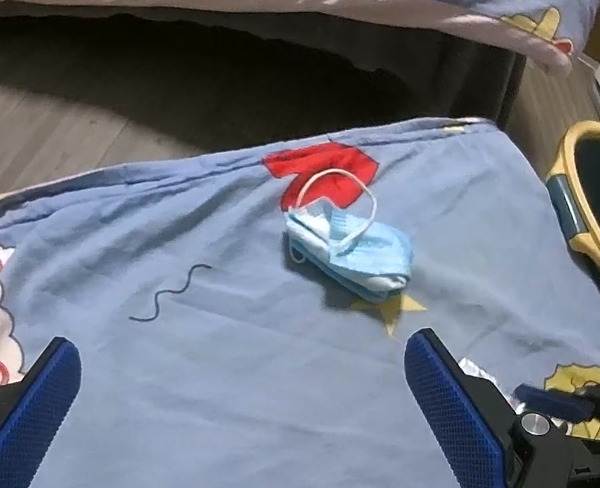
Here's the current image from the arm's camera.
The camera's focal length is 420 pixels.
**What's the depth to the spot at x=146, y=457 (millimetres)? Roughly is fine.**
202

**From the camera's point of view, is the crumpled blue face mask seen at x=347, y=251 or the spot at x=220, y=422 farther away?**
crumpled blue face mask seen at x=347, y=251

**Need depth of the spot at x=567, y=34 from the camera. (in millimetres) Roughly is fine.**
312

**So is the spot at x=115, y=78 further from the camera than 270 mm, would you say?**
yes

